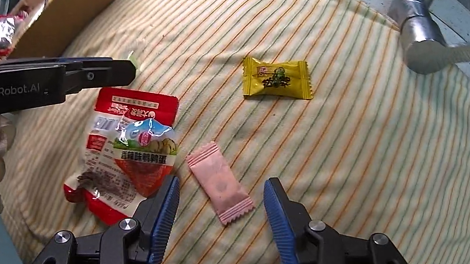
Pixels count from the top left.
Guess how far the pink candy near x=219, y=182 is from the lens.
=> 5.4 inches
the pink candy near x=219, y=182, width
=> 0.8 inches
